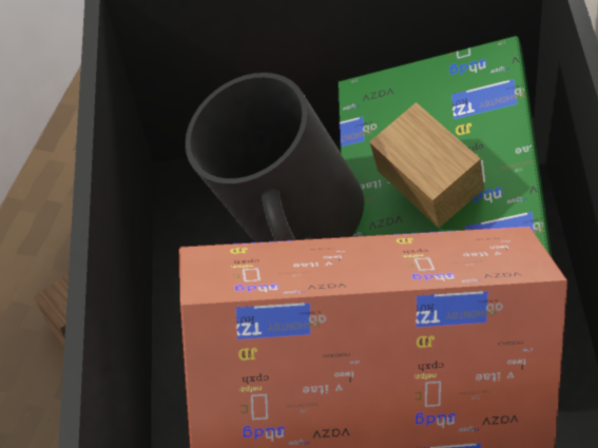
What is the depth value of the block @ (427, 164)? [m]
0.675 metres, roughly.
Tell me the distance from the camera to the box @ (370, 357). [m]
Close to 0.550 metres.
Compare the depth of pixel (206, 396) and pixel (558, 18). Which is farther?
I think pixel (558, 18).
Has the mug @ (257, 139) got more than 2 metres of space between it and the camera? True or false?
false
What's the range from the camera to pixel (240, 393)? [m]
Depth: 0.551 metres.
